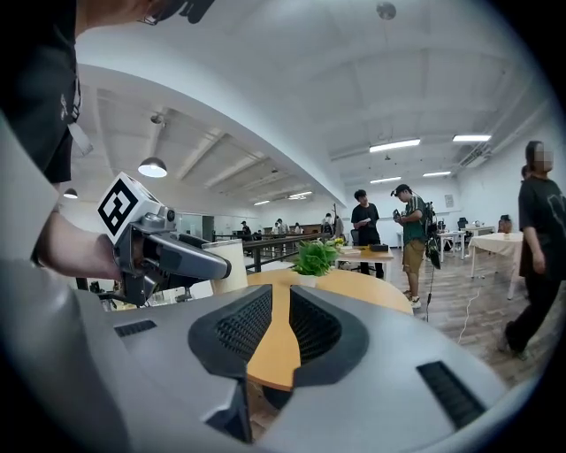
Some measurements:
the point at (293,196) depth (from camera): 6109 mm
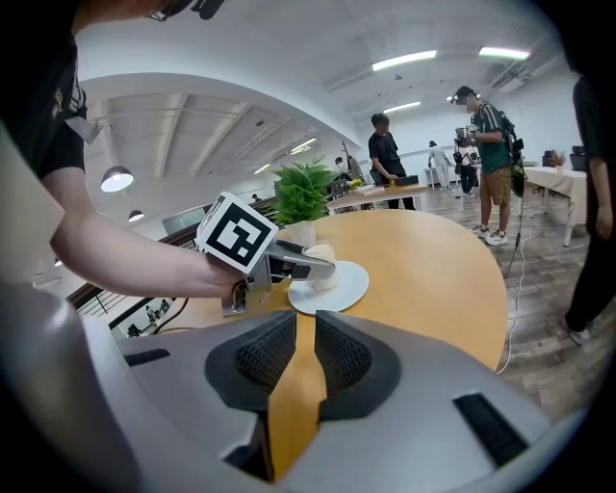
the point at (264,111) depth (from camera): 2861 mm
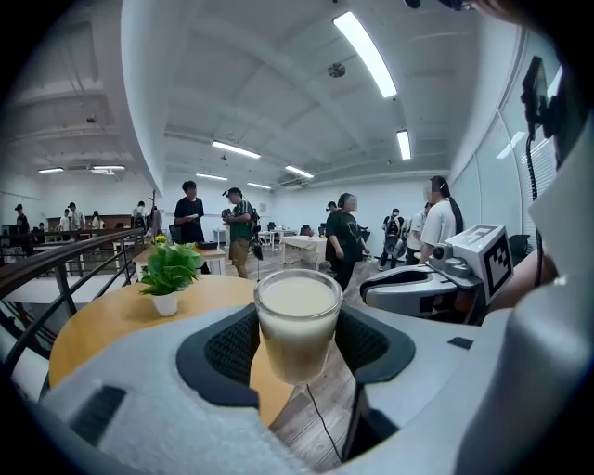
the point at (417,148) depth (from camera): 2944 mm
